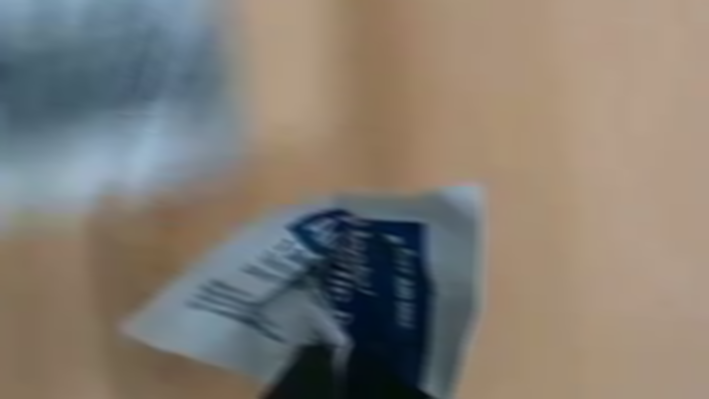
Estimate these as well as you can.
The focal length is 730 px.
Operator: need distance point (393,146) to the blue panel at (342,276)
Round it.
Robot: 3 centimeters
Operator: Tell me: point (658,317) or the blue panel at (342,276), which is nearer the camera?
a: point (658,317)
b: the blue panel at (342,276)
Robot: b
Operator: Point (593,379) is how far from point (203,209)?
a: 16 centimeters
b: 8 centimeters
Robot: b
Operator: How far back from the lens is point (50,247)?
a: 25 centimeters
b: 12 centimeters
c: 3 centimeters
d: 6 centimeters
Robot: b
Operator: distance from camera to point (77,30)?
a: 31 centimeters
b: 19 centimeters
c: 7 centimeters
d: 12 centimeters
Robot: d
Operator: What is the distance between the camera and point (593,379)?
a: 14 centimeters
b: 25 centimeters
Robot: a
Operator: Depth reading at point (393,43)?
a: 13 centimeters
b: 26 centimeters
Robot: a
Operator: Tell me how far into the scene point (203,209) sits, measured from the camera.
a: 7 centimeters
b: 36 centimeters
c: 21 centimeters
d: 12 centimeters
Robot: d
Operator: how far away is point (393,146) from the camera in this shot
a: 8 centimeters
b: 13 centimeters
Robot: b
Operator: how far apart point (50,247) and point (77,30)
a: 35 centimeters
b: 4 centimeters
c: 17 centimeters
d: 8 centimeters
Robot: b
